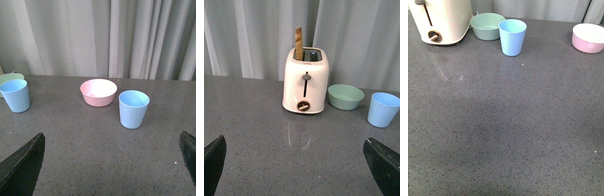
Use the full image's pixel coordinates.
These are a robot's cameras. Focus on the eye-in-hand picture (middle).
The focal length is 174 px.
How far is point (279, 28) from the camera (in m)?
0.650
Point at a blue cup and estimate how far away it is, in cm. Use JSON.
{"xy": [383, 109], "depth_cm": 46.5}
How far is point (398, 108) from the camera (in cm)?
46.0
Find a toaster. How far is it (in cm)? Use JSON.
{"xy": [306, 80], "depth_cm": 47.0}
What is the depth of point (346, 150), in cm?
42.4
